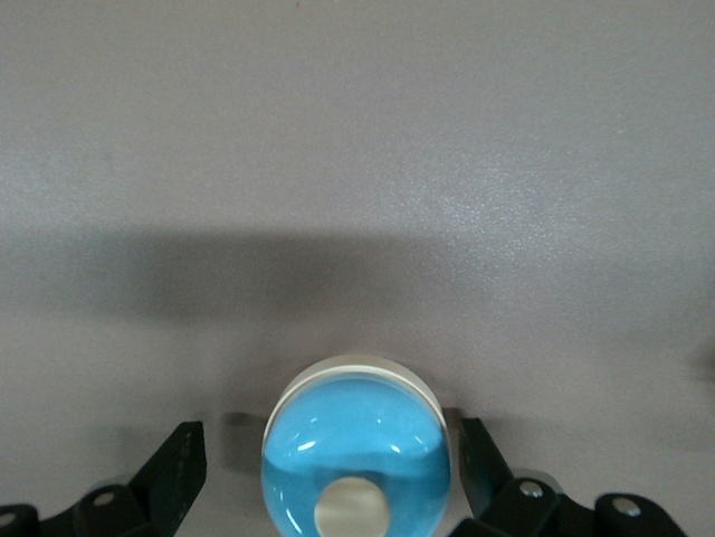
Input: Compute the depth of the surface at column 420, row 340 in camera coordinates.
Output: About 0.149 m
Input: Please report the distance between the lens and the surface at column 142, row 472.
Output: About 0.116 m
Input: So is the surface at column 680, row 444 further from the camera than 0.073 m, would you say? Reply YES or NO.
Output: YES
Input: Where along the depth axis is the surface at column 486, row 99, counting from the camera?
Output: About 0.143 m
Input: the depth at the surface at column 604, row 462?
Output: About 0.149 m
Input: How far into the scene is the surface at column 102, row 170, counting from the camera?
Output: About 0.148 m
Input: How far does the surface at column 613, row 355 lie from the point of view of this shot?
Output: About 0.147 m
